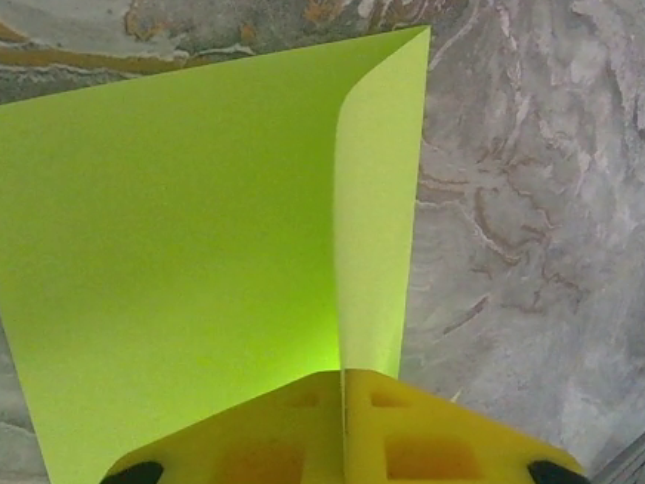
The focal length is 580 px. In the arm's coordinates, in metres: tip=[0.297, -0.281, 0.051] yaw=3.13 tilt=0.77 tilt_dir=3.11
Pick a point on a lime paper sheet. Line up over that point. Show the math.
Lime paper sheet: at (194, 233)
Where the gripper would land: (227, 311)
Offset right in the image ≈ -0.005 m
Offset up in the image ≈ 0.020 m
Image right, in the arm's axes = (cos(yaw), sin(yaw)) = (cos(3.13), sin(3.13)) = (-1.000, 0.012)
Image up, in the arm's axes = (-sin(yaw), cos(yaw)) = (-0.012, -1.000)
Move = offset right × image right + offset up × image up = -0.005 × (-1.000, 0.012) + 0.020 × (-0.012, -1.000) = (0.005, -0.020) m
Goal = tip + move = (0.297, -0.281) + (0.005, -0.020) = (0.302, -0.301) m
Distance to move = √(0.005² + (-0.020)²) = 0.021 m
Lined up before moving (within 0.02 m)? 0.021 ≥ 0.02, so no
